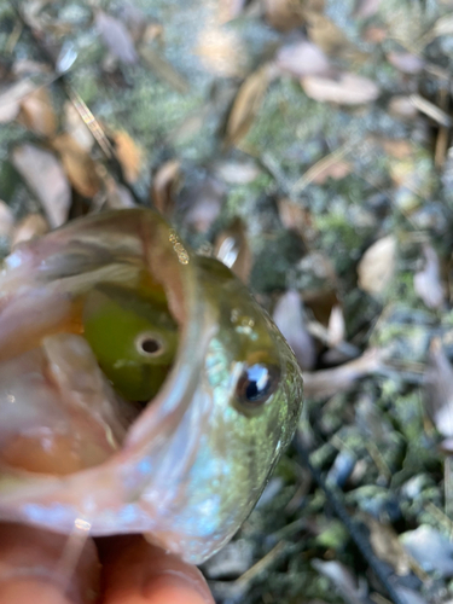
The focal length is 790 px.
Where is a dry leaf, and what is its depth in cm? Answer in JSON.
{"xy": [45, 180], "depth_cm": 41.3}
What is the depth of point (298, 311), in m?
0.420
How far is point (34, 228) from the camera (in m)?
0.405
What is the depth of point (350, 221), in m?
0.455
